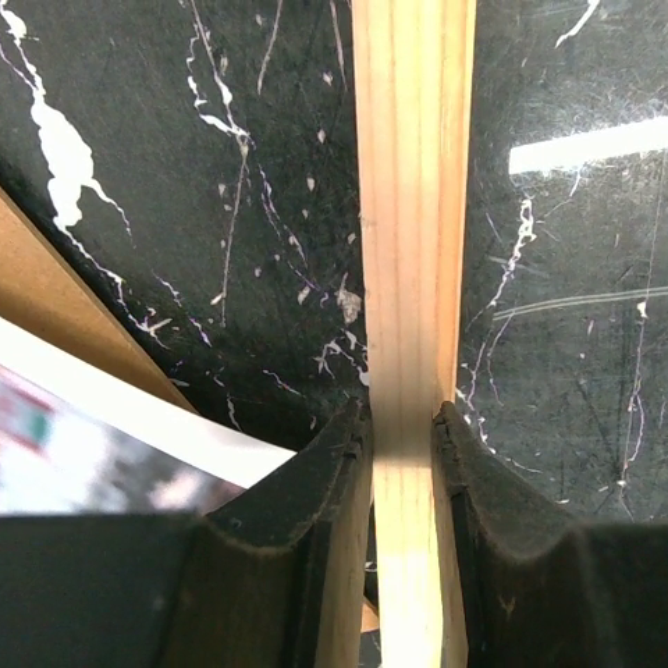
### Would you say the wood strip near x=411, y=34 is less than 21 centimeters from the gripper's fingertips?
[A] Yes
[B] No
A

